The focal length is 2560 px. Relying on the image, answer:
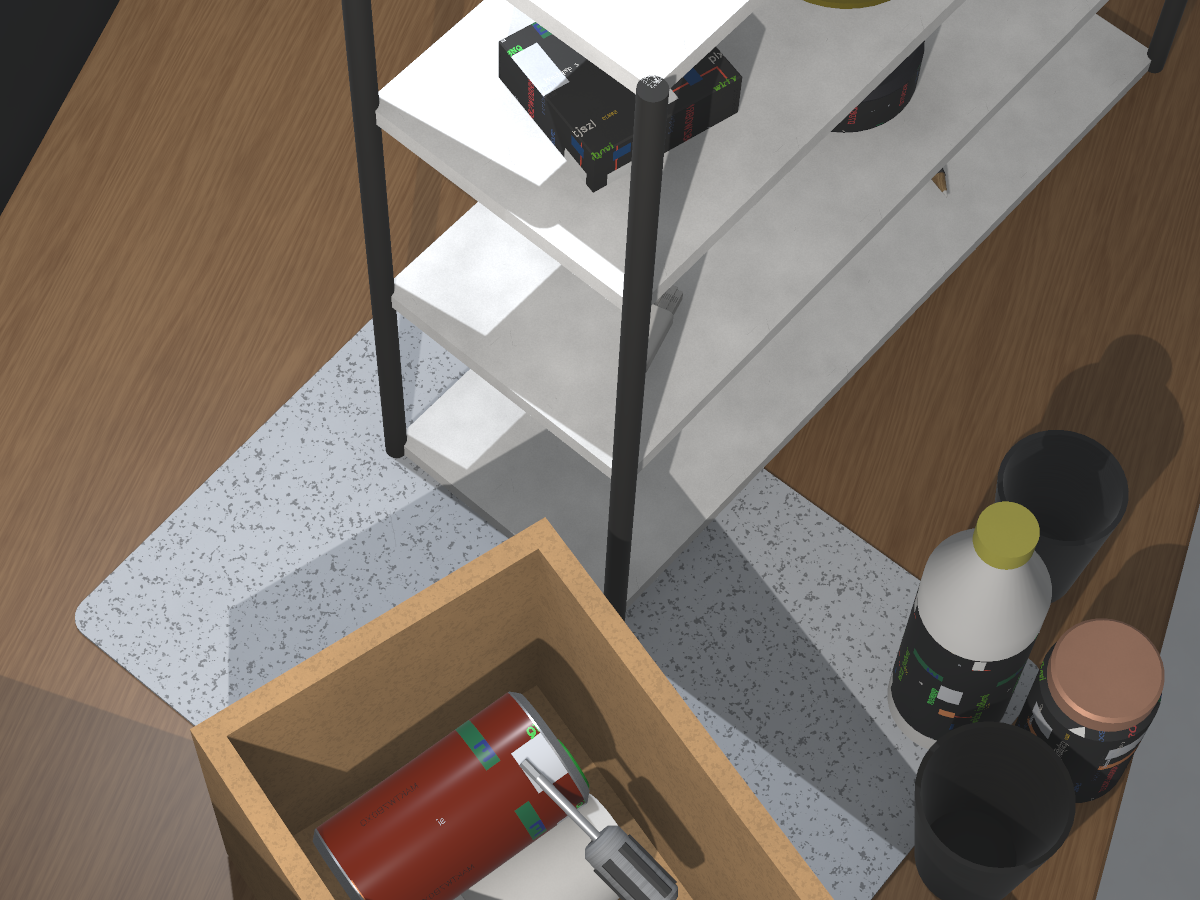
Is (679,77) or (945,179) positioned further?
(945,179)

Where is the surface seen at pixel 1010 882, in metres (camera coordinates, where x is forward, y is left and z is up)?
(1.285, -0.206, -0.217)

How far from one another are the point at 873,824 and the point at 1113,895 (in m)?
0.931

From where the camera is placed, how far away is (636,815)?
1.350 meters

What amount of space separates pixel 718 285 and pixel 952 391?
0.232 metres

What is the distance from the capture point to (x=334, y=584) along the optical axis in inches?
55.98

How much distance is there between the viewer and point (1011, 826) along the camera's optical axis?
135.3cm

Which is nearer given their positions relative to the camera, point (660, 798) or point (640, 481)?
point (660, 798)

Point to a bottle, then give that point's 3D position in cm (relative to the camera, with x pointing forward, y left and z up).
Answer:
[971, 626], at (125.4, -18.2, -8.6)

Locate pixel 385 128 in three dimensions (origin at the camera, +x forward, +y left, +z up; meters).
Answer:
(1.178, 0.098, 0.148)

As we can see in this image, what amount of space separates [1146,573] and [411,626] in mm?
452

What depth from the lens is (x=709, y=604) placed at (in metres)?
1.422

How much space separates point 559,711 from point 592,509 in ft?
0.403

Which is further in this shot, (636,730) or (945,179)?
(945,179)

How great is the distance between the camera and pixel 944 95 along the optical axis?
1.382m

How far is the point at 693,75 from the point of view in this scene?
115.1 cm

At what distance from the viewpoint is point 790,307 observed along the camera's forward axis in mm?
1315

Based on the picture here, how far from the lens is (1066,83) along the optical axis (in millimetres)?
1587
